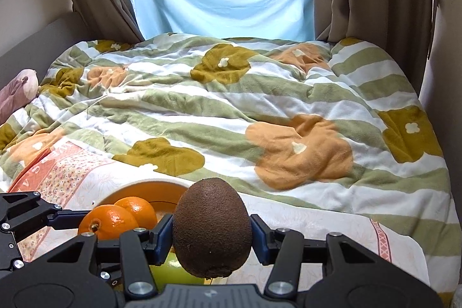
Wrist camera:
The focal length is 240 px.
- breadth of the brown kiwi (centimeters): 4.1
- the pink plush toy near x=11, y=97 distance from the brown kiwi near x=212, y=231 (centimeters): 130.6
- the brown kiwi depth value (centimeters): 11.1
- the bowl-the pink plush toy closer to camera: bowl
